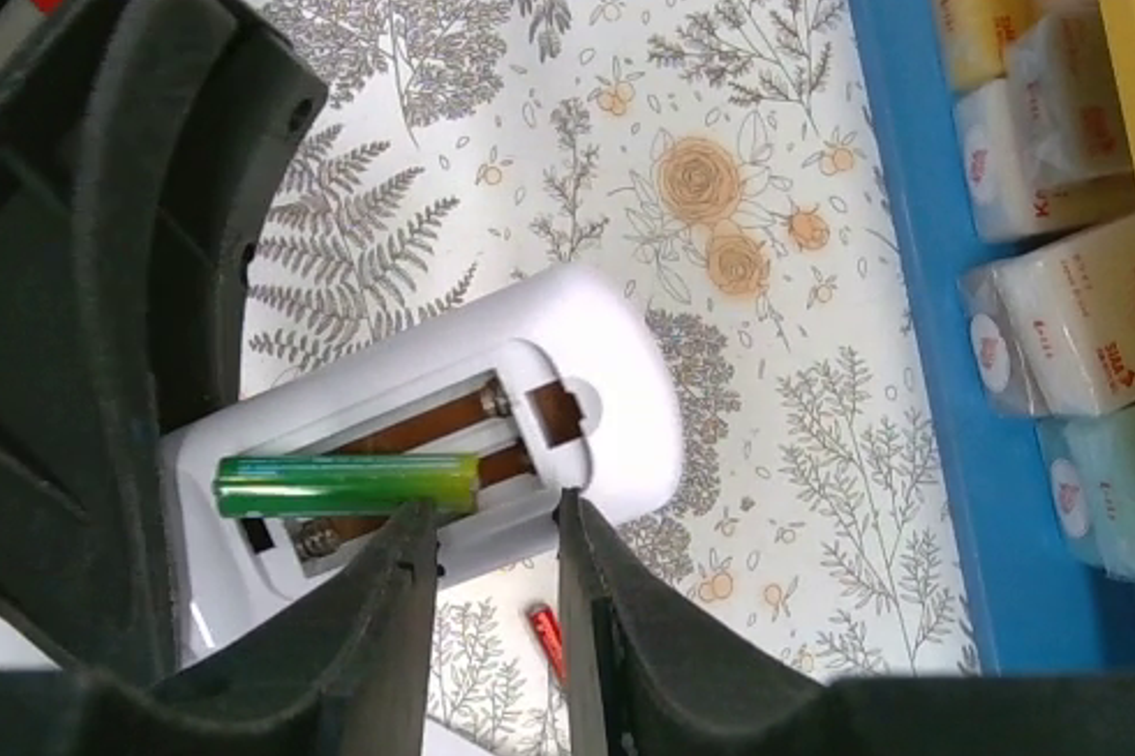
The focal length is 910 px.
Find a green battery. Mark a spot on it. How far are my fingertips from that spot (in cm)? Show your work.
Where the fingertips would meet: at (498, 517), depth ≈ 14.9 cm
Green battery: at (253, 484), depth ≈ 14.8 cm
Forward = object depth - fingertip depth = 14.8 - 14.9 = -0.1 cm
Right of the fingertips ≈ -4.0 cm
Down from the fingertips ≈ -0.5 cm
Straight-line distance = sqrt(forward^2 + right^2 + down^2) = sqrt((-0.1)^2 + (-4.0)^2 + (-0.5)^2) = 4.0 cm
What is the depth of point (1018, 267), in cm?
37.0
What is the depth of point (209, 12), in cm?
13.6
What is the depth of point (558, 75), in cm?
39.8
